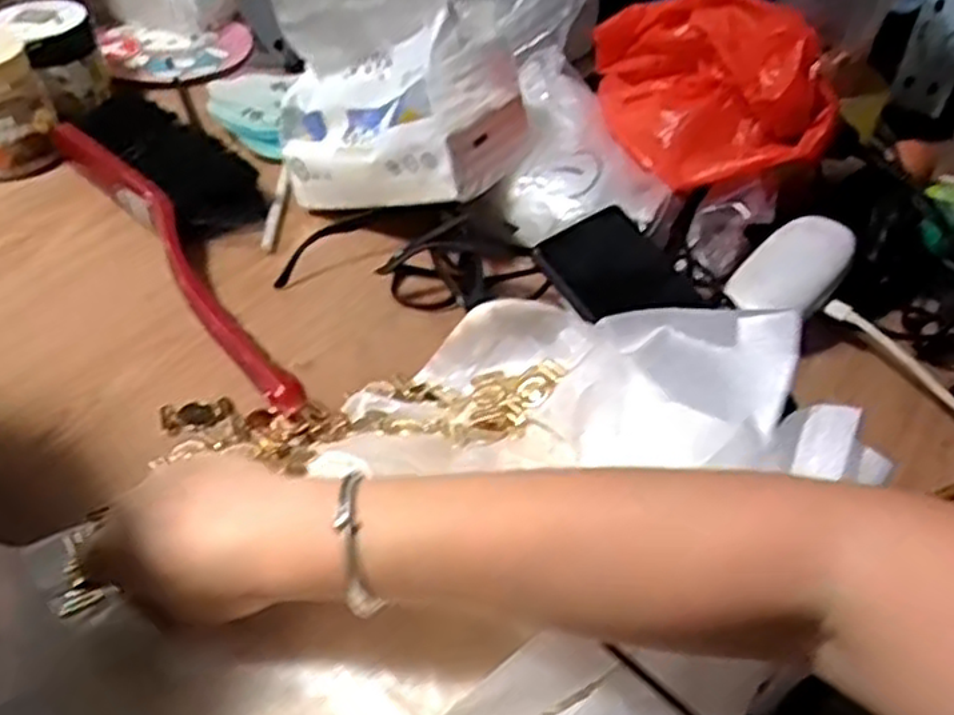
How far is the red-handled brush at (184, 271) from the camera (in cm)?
59.7
